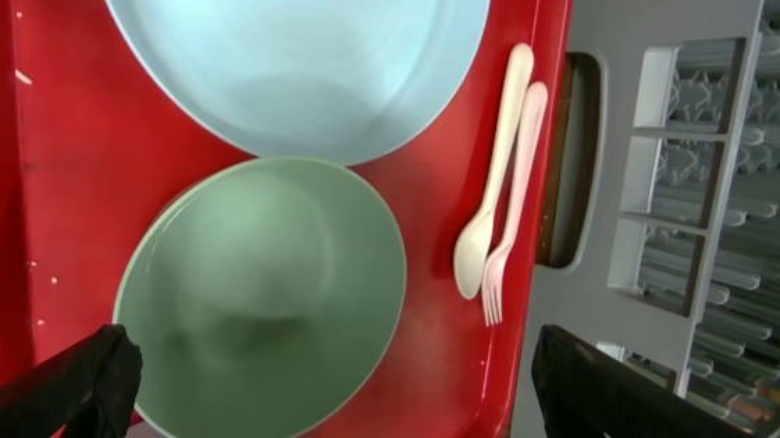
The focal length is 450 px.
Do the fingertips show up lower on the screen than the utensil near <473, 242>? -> Yes.
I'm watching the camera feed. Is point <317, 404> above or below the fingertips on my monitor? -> In the image, point <317, 404> is below the fingertips.
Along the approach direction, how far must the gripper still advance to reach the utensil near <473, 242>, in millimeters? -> 160 millimeters or so.
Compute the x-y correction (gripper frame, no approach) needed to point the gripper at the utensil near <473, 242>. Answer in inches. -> It's 3.2 inches to the right and 3.0 inches down.
